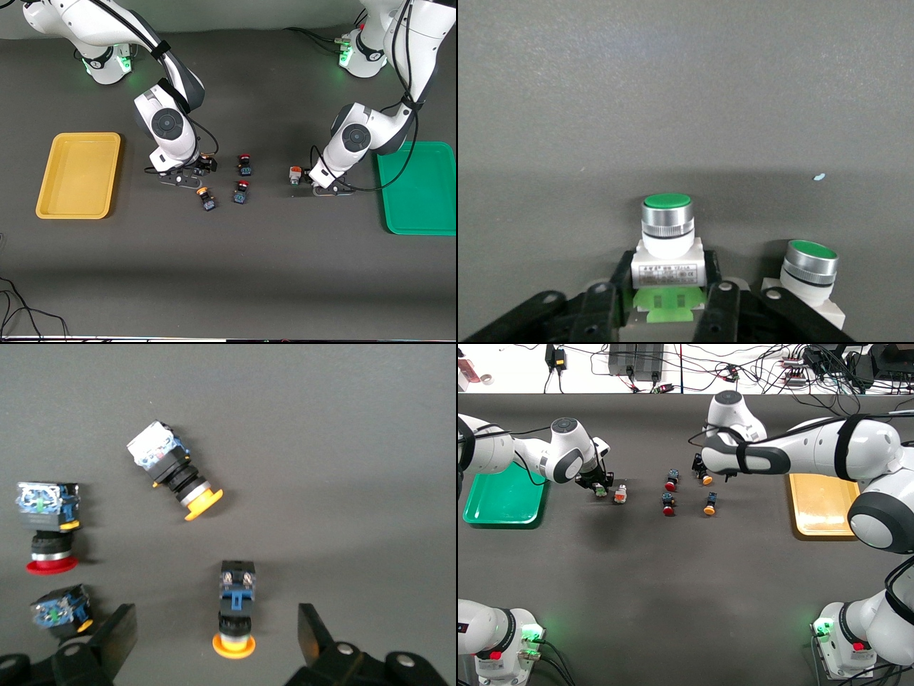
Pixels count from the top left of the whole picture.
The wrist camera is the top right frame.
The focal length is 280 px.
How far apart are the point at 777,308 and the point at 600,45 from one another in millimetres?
147

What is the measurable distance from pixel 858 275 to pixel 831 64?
131 mm

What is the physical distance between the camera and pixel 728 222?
16.4cm

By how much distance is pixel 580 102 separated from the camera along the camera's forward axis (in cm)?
14.8

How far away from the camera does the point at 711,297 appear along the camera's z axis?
110 mm

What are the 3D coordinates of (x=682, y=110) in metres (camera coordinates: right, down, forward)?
(-0.003, -0.035, 0.151)

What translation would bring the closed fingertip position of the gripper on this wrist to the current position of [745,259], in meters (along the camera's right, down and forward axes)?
(0.045, -0.010, 0.004)

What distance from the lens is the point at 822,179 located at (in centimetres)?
16.2

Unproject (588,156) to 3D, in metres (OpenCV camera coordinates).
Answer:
(-0.056, -0.010, 0.153)

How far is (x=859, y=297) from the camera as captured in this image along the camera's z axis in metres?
0.177

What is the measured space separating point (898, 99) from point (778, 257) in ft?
0.375

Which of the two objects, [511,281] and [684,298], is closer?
[684,298]

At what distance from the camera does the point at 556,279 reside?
0.165 meters

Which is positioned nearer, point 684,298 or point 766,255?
point 684,298

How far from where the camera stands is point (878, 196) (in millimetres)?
165

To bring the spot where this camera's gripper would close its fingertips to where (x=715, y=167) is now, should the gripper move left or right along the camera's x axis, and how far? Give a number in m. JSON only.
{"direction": "right", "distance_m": 0.026}

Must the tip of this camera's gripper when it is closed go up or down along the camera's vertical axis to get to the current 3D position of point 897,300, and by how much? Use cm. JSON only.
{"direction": "down", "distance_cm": 2.0}

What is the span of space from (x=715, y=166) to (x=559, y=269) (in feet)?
0.365

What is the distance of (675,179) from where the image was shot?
15.8 centimetres

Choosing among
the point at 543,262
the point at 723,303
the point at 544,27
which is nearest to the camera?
the point at 723,303

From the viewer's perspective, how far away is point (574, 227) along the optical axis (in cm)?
16.0

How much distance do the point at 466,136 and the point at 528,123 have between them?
34mm

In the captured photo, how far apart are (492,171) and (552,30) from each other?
84mm

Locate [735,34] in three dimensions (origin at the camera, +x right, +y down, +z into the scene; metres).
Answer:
(0.025, -0.073, 0.145)

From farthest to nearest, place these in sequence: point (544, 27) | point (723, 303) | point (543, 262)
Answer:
1. point (543, 262)
2. point (544, 27)
3. point (723, 303)

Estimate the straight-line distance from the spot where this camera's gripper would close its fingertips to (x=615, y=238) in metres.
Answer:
0.040

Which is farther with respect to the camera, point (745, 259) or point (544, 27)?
point (745, 259)
